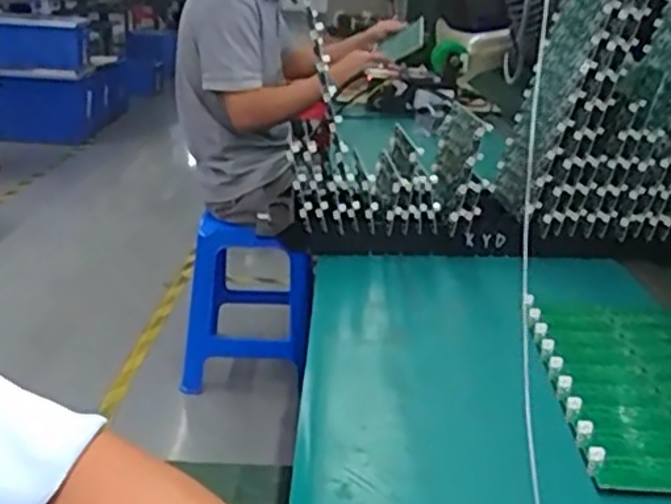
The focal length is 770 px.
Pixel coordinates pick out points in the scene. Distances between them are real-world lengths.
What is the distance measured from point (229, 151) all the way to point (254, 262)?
111.4 cm

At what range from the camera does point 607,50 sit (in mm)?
699

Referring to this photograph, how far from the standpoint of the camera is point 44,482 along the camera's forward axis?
28.1 cm

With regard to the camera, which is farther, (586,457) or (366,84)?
(366,84)

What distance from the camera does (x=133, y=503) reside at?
28.1 centimetres

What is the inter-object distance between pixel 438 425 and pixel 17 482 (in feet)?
0.989

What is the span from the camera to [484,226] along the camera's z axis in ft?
2.524

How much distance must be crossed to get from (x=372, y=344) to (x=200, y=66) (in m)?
1.225

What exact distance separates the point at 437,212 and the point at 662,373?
0.279 meters

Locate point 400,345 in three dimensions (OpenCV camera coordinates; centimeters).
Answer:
(4.9, 7.0, 58.0)

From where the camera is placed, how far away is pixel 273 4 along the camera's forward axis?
173.0 centimetres

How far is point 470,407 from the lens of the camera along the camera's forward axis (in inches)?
19.90

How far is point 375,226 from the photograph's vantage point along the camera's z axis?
2.444ft

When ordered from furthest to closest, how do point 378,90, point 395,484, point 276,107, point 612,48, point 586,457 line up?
point 276,107
point 378,90
point 612,48
point 395,484
point 586,457

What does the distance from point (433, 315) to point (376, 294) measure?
0.067 metres

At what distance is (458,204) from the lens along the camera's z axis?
751 mm

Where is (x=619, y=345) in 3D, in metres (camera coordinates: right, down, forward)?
(0.216, 0.071, 0.581)

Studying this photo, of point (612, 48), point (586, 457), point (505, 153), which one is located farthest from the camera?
point (505, 153)

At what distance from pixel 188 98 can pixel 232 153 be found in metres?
0.165

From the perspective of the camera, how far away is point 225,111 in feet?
5.614

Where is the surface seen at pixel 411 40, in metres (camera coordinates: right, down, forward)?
(0.181, -0.506, 1.851)

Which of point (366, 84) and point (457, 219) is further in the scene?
point (366, 84)

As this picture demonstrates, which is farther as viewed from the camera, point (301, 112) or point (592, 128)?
point (301, 112)
